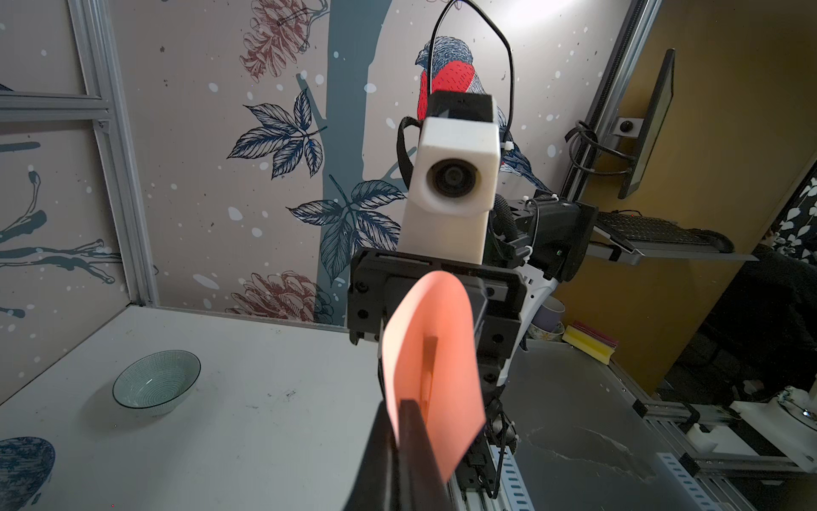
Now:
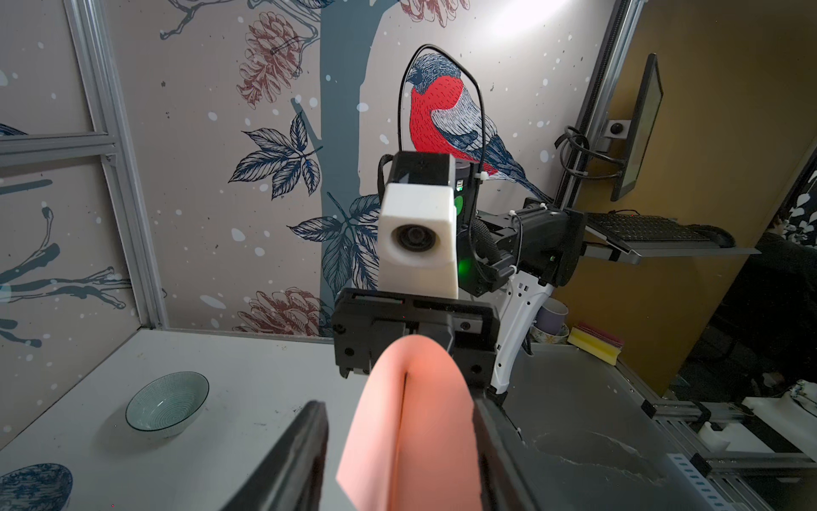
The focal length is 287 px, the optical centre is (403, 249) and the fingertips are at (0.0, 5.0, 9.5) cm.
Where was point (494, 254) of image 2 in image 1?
[511, 232]
